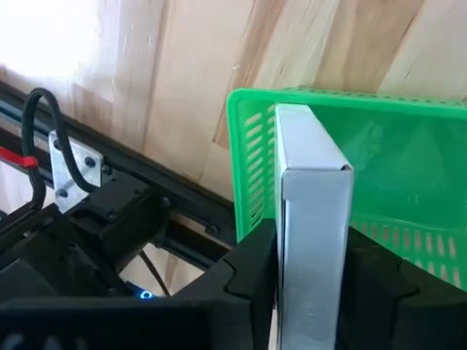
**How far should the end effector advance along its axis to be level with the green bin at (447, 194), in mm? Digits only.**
99

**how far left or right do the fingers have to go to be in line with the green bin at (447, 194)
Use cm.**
10.7 right

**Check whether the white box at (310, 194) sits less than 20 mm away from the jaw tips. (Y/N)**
N

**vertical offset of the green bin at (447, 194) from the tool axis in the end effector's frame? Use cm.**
2.8 down

